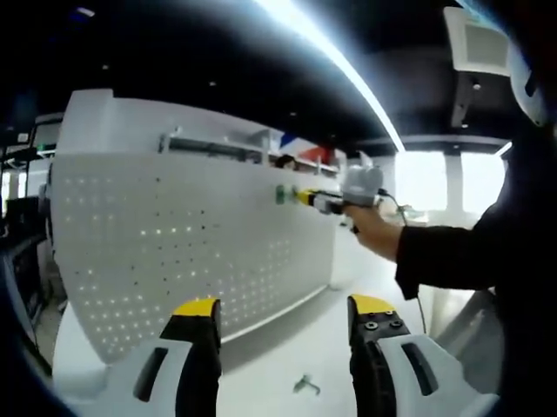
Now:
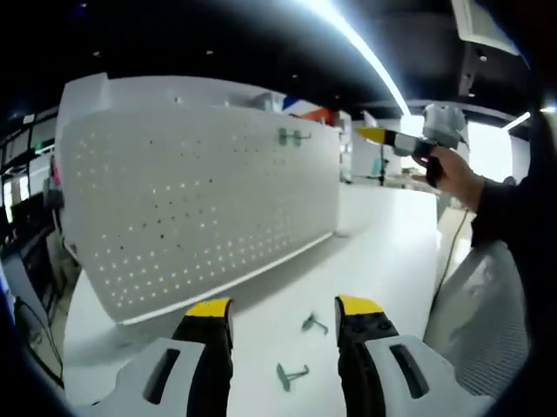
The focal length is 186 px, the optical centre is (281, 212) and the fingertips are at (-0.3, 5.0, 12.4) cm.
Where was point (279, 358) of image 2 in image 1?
[272, 416]
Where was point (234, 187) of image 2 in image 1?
[227, 238]
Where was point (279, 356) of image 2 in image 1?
[272, 413]
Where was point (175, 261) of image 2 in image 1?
[163, 307]
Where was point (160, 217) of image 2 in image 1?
[150, 262]
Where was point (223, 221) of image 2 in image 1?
[214, 270]
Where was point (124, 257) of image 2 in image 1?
[112, 296]
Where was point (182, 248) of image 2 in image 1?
[171, 295]
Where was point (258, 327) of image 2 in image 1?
[250, 384]
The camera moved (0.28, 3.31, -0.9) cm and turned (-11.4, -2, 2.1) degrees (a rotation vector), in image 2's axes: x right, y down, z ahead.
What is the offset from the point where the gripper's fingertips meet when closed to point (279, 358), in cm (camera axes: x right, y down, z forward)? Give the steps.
Same point in image 1: (272, 416)
Lens distortion: too large to triangulate
Depth by eye ≈ 20.3 cm
Right of the camera ≈ -0.2 cm
Down from the camera ≈ 20.7 cm
From the fingertips = (right, down, depth) - fingertips = (-0.2, 20.7, 20.3) - (-0.3, 5.0, 12.4) = (0.1, 15.7, 7.9) cm
Between the fingers? no
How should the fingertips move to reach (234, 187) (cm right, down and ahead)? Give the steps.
Same point in image 1: (227, 238)
Lens distortion: too large to triangulate
Depth by eye ≈ 34.2 cm
Right of the camera ≈ -8.9 cm
Down from the camera ≈ -4.8 cm
From the fingertips = (right, down, depth) - fingertips = (-8.9, -4.8, 34.2) - (-0.3, 5.0, 12.4) = (-8.6, -9.8, 21.8) cm
Between the fingers? no
